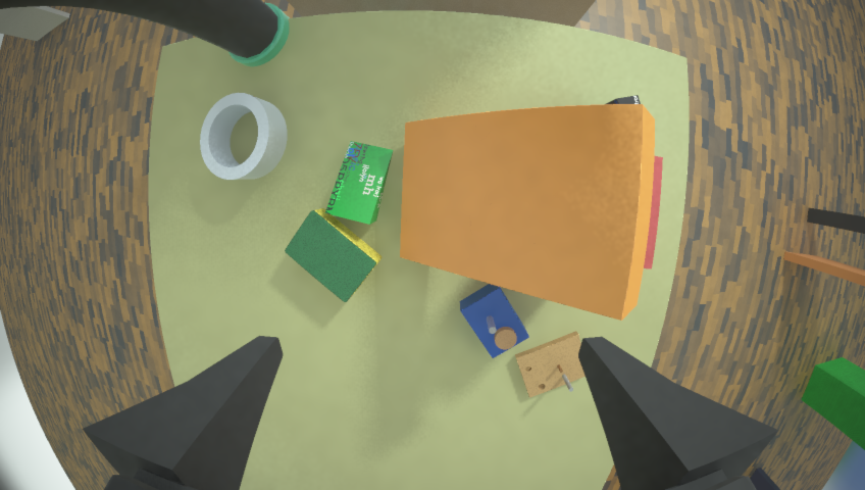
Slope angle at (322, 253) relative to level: 0°
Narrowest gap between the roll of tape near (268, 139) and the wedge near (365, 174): 3.3 inches
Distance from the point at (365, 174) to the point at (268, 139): 4.7 inches
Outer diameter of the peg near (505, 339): 1.0 inches
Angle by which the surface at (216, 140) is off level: 90°
